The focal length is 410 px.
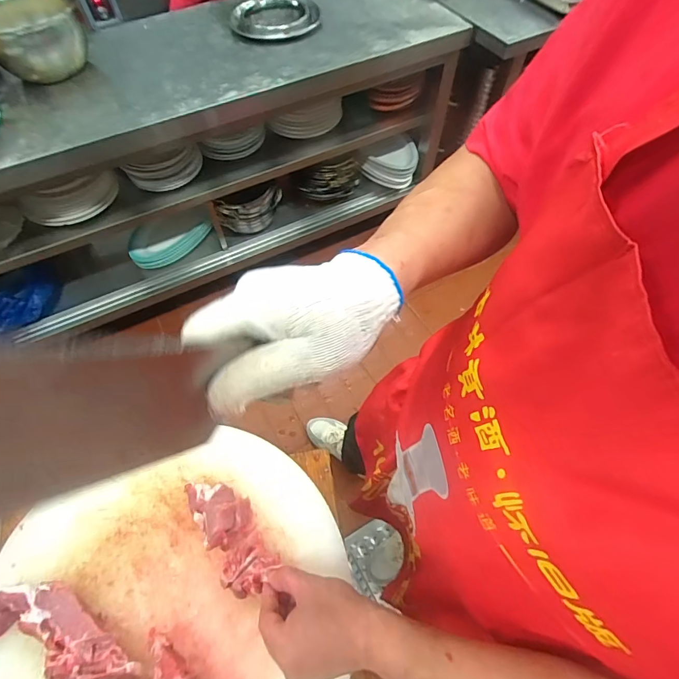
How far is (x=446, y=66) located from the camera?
4.264ft

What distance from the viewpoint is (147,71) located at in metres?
1.144

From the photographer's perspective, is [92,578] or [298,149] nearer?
[92,578]

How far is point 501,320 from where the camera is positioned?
281 millimetres

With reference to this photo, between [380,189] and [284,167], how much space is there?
0.451 meters

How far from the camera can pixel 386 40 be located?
1161 millimetres

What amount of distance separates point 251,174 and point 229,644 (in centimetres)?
127.0

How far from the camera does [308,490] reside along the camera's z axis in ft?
1.679

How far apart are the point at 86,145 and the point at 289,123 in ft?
1.952

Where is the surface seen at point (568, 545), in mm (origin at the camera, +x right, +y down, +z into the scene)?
(129, 115, 244)

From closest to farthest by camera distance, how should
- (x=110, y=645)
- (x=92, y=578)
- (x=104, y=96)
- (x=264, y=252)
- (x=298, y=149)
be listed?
(x=110, y=645) < (x=92, y=578) < (x=104, y=96) < (x=298, y=149) < (x=264, y=252)

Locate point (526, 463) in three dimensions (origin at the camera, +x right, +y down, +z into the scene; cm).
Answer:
(11.6, 7.7, 26.5)

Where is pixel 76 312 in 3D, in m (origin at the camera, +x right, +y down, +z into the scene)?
(-0.949, -0.101, 1.455)

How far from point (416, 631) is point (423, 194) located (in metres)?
0.368

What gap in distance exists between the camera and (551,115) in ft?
0.852

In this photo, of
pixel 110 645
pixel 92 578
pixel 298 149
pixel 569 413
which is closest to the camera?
pixel 569 413

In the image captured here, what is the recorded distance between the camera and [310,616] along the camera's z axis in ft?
1.278

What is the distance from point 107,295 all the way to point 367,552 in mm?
1240

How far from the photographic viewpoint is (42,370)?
1.474 meters

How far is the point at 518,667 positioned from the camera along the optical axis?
1.059ft

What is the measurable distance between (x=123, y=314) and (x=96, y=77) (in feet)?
2.534

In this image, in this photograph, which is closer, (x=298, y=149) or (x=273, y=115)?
(x=273, y=115)

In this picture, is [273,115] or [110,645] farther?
[273,115]
